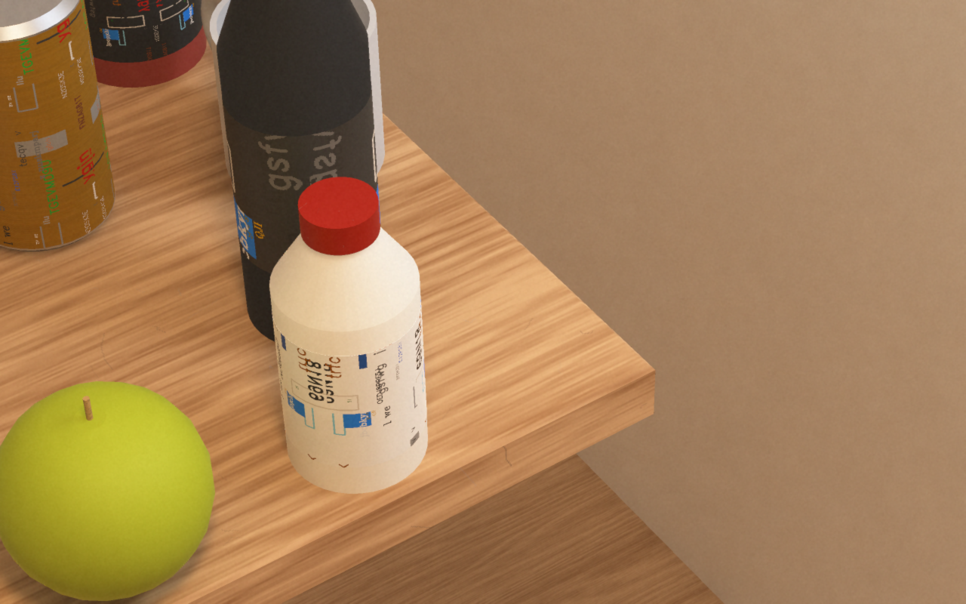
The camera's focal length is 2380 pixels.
> distance from camera to the bottle @ (349, 343)? Spell it out.
eight hundred ninety-two millimetres
> Estimate the camera's range to the point at (792, 60). Spell it out.
one thousand three hundred seventy-six millimetres
> Tell me the distance from the camera to the point at (319, 400). Spell it out.
nine hundred fifteen millimetres
